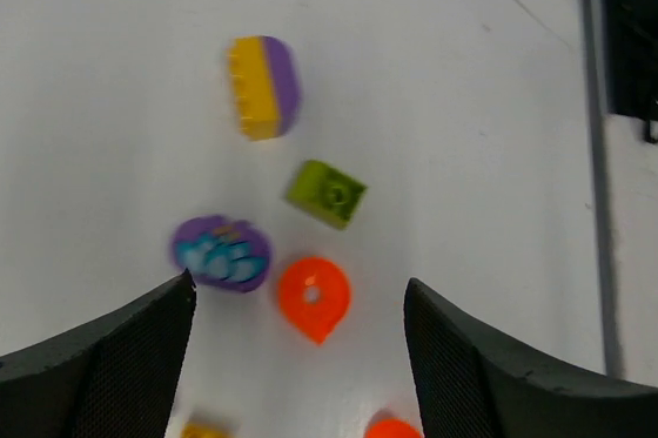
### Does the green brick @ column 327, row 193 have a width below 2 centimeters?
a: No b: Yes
a

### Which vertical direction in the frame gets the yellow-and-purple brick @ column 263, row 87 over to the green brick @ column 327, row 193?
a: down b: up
a

